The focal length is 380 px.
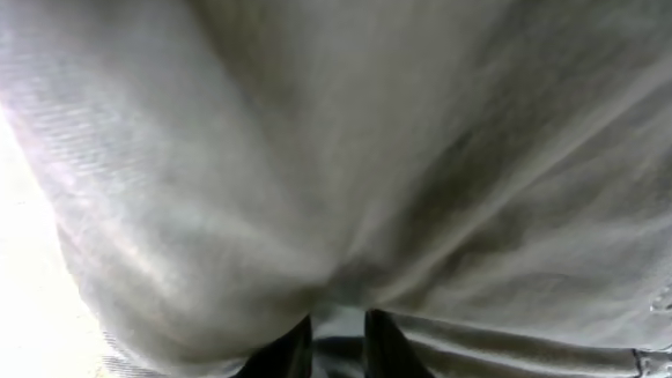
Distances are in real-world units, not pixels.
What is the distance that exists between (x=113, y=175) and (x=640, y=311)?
14.1cm

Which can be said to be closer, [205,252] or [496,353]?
[205,252]

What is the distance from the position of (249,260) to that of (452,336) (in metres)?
0.062

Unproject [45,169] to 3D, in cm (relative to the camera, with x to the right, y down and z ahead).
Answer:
(-5.0, -0.3, 6.4)

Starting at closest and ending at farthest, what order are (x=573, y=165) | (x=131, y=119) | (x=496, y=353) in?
(x=131, y=119)
(x=573, y=165)
(x=496, y=353)

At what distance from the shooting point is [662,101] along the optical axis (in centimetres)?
8.3

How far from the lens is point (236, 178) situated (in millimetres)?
75

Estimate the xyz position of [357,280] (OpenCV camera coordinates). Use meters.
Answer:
(0.006, 0.023, 0.095)

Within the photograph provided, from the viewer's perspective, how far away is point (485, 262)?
0.094 metres

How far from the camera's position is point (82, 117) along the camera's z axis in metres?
0.062

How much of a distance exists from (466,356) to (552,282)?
0.105ft

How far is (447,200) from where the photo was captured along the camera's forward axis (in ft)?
0.286

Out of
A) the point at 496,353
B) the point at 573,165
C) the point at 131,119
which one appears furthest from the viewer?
the point at 496,353

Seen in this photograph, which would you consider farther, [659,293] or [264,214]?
[659,293]

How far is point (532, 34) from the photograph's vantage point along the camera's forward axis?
2.82 inches

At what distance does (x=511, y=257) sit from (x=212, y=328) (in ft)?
0.252

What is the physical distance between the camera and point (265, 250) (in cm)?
8.5

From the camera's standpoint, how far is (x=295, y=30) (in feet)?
0.202

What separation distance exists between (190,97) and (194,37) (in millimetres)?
10

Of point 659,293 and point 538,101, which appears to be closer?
point 538,101

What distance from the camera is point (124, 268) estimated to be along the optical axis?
0.260 ft

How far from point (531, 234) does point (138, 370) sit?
0.105 meters

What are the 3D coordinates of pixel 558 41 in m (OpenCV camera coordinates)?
(0.044, -0.029, 0.073)
